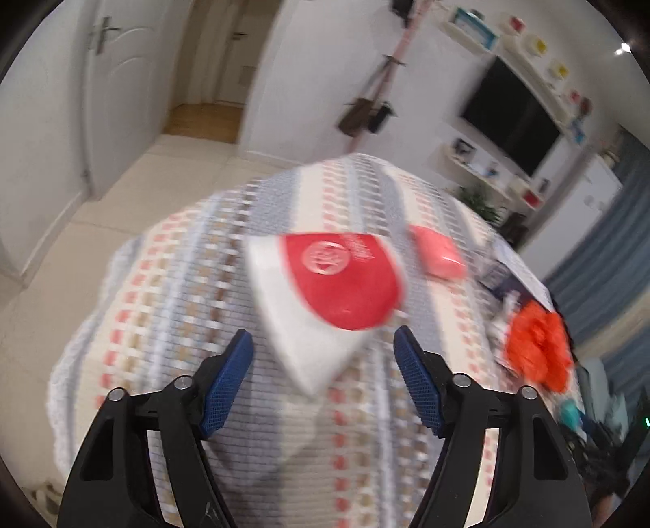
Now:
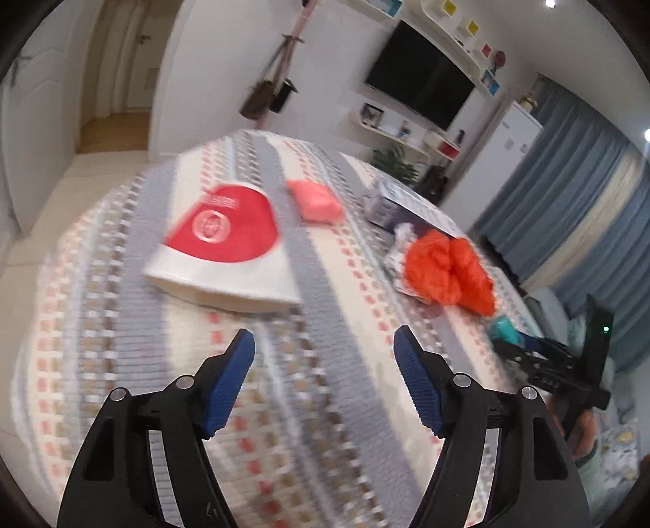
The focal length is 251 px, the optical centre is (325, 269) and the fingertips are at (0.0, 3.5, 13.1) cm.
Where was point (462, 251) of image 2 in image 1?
[554, 328]
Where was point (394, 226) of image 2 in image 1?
[503, 292]
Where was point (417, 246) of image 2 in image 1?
[521, 318]
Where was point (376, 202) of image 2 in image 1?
[490, 264]
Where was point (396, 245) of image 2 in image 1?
[503, 313]
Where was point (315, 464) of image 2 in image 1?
[393, 490]
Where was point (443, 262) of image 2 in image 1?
[538, 338]
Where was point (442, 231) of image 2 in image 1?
[540, 303]
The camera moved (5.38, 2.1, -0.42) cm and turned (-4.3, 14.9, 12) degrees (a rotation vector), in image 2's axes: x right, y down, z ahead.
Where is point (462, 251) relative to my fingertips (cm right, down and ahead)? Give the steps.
Match in image 1: (554, 328)
Lens distortion: too large to triangulate
Estimated depth ≈ 25.7 cm
Right of the camera ≈ 15.7 cm
Down from the camera ≈ -2.0 cm
Offset = (right, down, depth) - fingertips = (15.7, -2.0, 25.7) - (0.0, 3.5, 13.1) = (15.7, -5.5, 12.6) cm
Between the fingers? no
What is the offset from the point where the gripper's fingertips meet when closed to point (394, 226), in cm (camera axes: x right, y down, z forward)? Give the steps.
Match in image 1: (503, 292)
Lens distortion: too large to triangulate
Estimated depth ≈ 29.6 cm
Right of the camera ≈ 8.4 cm
Down from the camera ≈ -5.2 cm
Offset = (right, down, depth) - fingertips = (8.4, -5.2, 29.6) - (0.0, 3.5, 13.1) = (8.4, -8.7, 16.5) cm
Between the fingers? no
